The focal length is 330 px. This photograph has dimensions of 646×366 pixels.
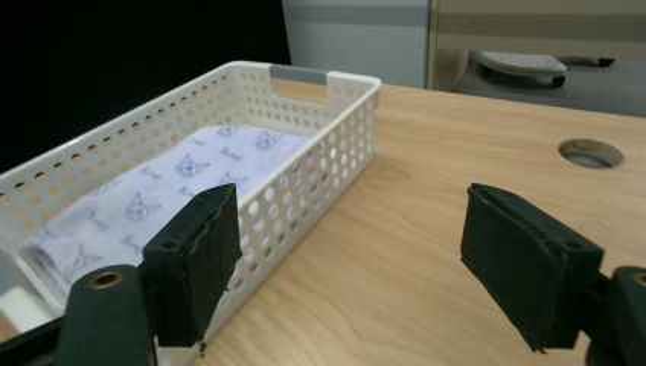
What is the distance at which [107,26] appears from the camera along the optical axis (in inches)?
39.51

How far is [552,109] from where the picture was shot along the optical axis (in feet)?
1.225

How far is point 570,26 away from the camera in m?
1.064

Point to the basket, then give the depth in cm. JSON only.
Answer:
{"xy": [346, 125], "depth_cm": 26.7}

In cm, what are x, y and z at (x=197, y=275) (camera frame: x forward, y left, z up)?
(7.0, 2.6, -2.0)

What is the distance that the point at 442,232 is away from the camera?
0.848 feet

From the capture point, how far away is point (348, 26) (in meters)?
1.416

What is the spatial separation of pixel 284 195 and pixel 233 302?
79mm

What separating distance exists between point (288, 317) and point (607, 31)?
1334mm

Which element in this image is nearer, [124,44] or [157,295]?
[157,295]

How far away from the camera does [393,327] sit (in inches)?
8.11

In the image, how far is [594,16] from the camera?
1019 millimetres

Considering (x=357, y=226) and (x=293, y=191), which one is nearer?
(x=293, y=191)

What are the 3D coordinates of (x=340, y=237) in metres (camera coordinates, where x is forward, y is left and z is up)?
(0.271, -0.015, -0.044)

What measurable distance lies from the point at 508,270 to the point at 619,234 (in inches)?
9.08

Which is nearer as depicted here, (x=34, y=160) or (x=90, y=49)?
(x=34, y=160)

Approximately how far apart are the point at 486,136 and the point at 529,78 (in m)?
1.608

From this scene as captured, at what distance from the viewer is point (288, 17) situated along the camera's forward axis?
153.1 centimetres
